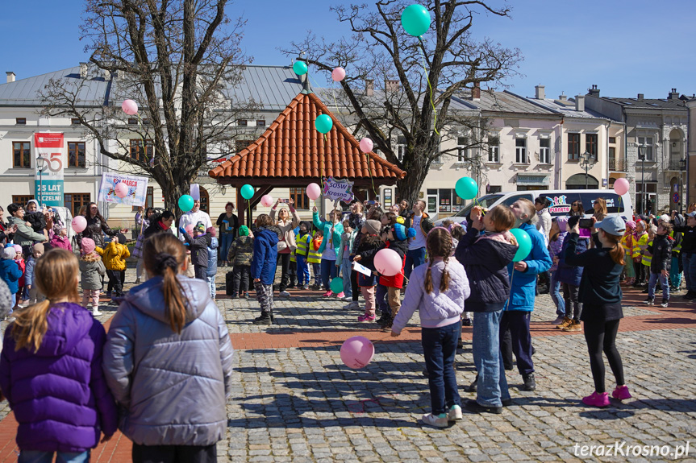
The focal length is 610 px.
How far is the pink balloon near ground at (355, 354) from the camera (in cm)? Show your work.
Edges: (340, 351), (374, 351)
Physical size ≈ 30.2 cm
Size in the image = 374 - 340 = 34 px
Distance from the camera = focal length × physical size / size in the image = 610 × 30.2 / 34 = 541.8 cm
